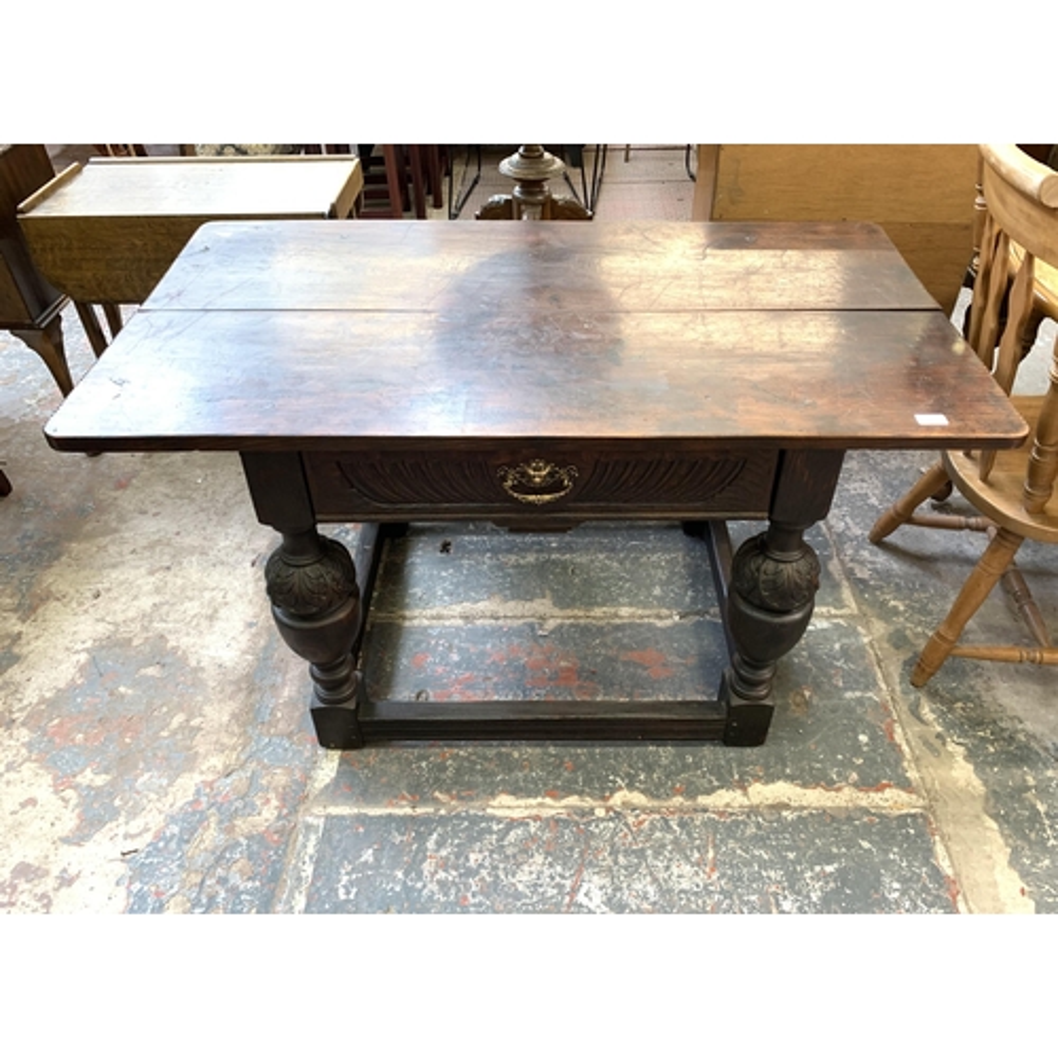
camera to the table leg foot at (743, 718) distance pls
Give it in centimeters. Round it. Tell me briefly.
The table leg foot at (743, 718) lies at roughly 194 cm from the camera.

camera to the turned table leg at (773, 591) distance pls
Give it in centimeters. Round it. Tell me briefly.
The turned table leg at (773, 591) lies at roughly 174 cm from the camera.

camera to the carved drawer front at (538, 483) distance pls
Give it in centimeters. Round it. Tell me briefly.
The carved drawer front at (538, 483) lies at roughly 162 cm from the camera.

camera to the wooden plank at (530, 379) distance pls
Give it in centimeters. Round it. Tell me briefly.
The wooden plank at (530, 379) lies at roughly 161 cm from the camera.

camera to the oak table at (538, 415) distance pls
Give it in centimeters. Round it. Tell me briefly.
The oak table at (538, 415) lies at roughly 155 cm from the camera.

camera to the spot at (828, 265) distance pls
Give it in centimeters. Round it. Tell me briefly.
The spot at (828, 265) lies at roughly 184 cm from the camera.

